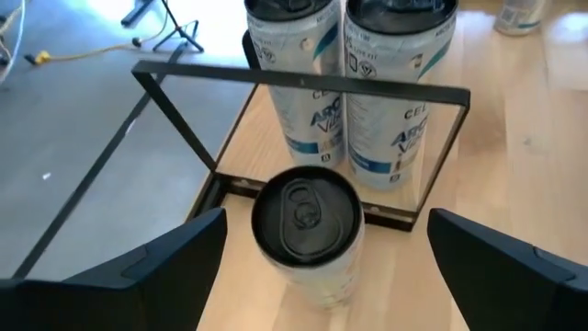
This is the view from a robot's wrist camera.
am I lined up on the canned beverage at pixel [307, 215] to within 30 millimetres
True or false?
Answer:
true
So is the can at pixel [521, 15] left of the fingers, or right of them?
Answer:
right
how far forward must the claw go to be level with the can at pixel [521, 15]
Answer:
325 millimetres
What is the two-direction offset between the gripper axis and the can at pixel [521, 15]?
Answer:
right: 276 millimetres / up: 111 millimetres
